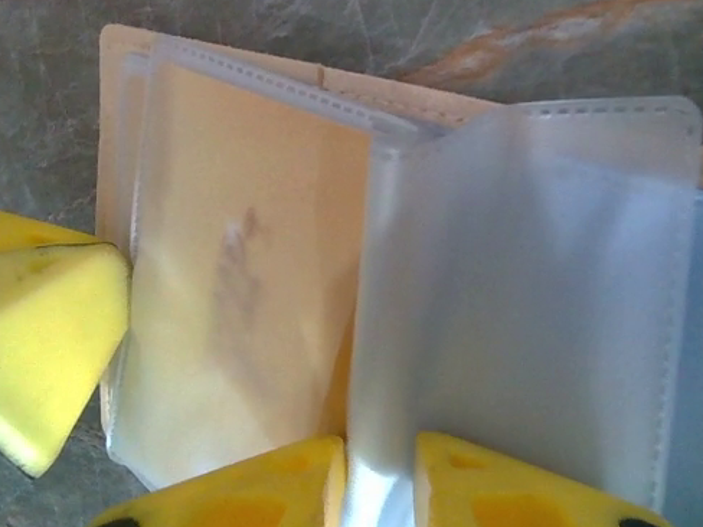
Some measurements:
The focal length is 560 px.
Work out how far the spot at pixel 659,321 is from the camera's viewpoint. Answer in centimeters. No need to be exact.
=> 6
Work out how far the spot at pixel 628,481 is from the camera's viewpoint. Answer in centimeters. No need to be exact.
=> 7
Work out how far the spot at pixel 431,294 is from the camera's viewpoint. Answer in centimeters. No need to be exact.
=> 8
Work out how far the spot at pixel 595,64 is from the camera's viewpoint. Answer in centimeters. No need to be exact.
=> 7
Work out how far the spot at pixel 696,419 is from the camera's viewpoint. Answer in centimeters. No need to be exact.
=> 6
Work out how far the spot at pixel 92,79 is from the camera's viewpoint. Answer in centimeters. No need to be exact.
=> 13
